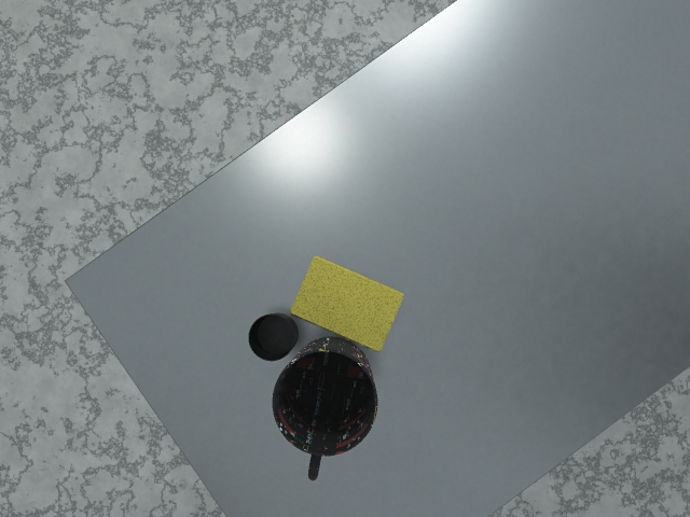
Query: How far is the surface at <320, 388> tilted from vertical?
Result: Around 90°
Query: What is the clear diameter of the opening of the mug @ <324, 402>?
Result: Around 9 centimetres
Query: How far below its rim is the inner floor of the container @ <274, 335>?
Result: Around 4 centimetres
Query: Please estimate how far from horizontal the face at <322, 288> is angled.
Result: Around 0°
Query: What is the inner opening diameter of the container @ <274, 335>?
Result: Around 5 centimetres
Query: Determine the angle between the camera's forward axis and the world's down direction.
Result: Around 4°
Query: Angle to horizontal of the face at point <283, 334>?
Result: Around 0°
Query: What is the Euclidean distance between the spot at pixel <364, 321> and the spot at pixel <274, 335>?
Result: Around 11 centimetres
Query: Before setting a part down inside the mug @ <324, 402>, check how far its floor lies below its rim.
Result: Around 12 centimetres
